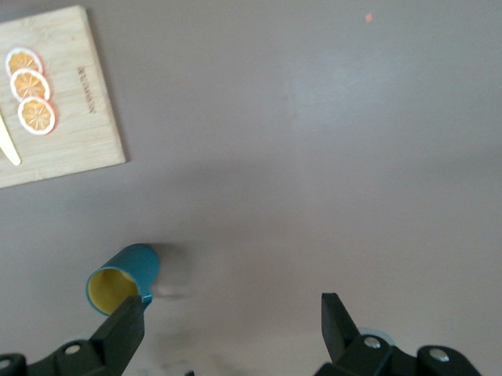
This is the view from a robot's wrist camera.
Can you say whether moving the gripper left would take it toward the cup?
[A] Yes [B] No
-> A
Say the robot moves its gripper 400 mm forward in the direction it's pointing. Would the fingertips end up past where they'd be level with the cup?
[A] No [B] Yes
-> B
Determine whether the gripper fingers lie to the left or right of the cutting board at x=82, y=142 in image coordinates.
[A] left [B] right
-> B
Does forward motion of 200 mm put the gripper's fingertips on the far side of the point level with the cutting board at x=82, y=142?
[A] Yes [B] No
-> B
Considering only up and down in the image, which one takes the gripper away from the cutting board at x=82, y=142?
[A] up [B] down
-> B
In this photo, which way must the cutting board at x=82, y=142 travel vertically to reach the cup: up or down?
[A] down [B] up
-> A
